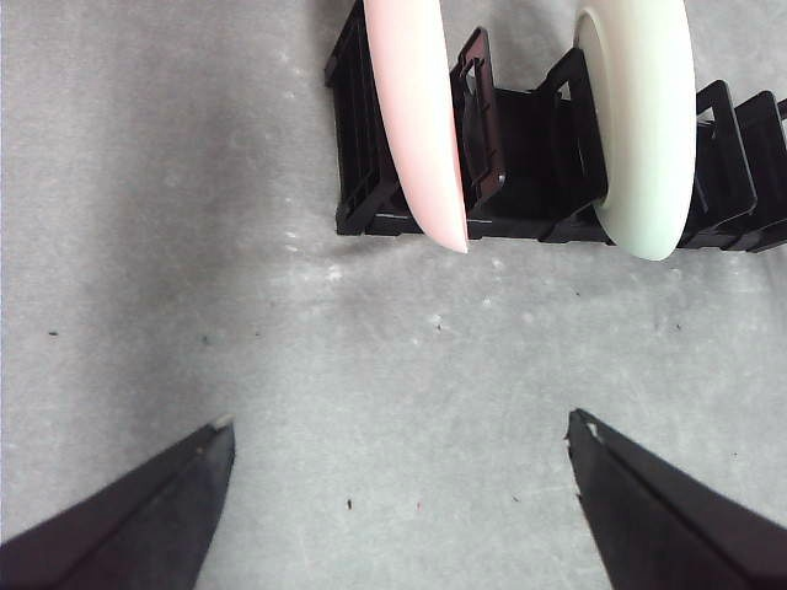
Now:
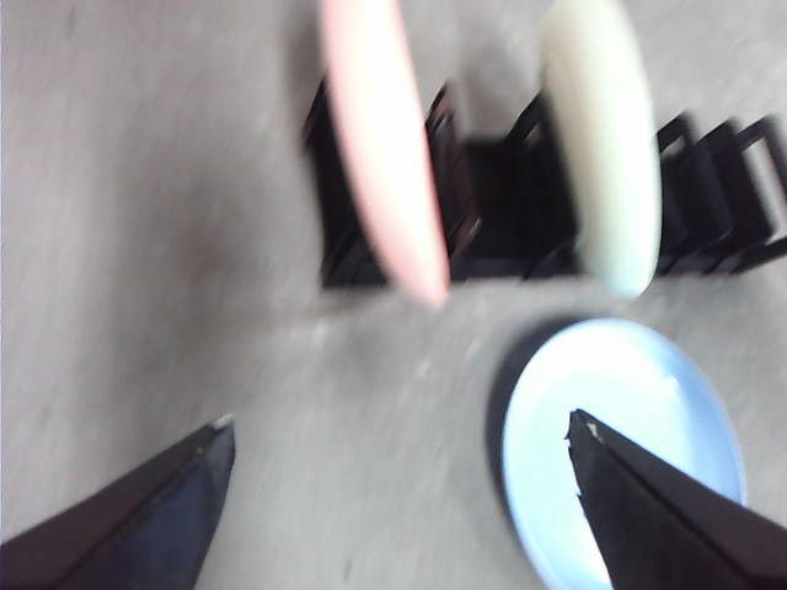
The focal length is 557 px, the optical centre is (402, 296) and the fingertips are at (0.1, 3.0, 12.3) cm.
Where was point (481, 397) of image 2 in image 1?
[491, 352]
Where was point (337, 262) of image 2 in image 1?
[355, 205]
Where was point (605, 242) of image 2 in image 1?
[629, 210]
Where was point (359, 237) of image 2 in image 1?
[382, 179]
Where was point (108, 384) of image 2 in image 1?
[116, 310]
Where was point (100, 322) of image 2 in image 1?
[109, 248]
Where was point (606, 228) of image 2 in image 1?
[631, 195]
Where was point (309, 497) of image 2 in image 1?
[314, 436]
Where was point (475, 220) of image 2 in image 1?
[498, 174]
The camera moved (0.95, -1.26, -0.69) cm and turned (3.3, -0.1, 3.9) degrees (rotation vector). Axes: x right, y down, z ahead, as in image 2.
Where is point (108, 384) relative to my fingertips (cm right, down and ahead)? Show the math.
Match in image 1: (116, 310)
Lens distortion: small
Without the rotation = (116, 310) rotated by (-3.3, 0.1, -3.9) degrees = (119, 362)
Disparity in y = 362 − 384 = -22 px
Pixels from centre = 362 − 296 = 66 px
Depth = (focal length × move down − pixels from centre × move ahead) / disparity = (557 × (-1.26) − 66 × (-0.69)) / (-22) = (-701.82 − (-45.54)) / (-22) = -656.28 / (-22) = 29.8 cm
Right of the camera = (x − centre x) × depth / focal length = (108 − 402) × 29.8 / 557 = -15.7 cm
Down from the camera = (y − centre y) × depth / focal length = (384 − 296) × 29.8 / 557 = 4.7 cm
From the fingertips = (right, down, depth) − fingertips = (-15.7, 4.7, 29.8) − (0.1, 3.0, 12.3) = (-15.8, 1.7, 17.5) cm
Between the fingers? no
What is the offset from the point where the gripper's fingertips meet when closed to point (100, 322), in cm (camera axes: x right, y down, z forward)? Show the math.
Match in image 1: (109, 248)
Lens distortion: small
Without the rotation = (109, 248) rotated by (-3.3, 0.1, -3.9) degrees = (109, 300)
Disparity in y = 300 − 322 = -22 px
Pixels from centre = 300 − 296 = 4 px
Depth = (focal length × move down − pixels from centre × move ahead) / disparity = (557 × (-1.26) − 4 × (-0.69)) / (-22) = (-701.82 − (-2.76)) / (-22) = -699.06 / (-22) = 31.8 cm
Right of the camera = (x − centre x) × depth / focal length = (100 − 402) × 31.8 / 557 = -17.2 cm
Down from the camera = (y − centre y) × depth / focal length = (322 − 296) × 31.8 / 557 = 1.5 cm
From the fingertips = (right, down, depth) − fingertips = (-17.2, 1.5, 31.8) − (0.1, 3.0, 12.3) = (-17.3, -1.5, 19.5) cm
Between the fingers? no
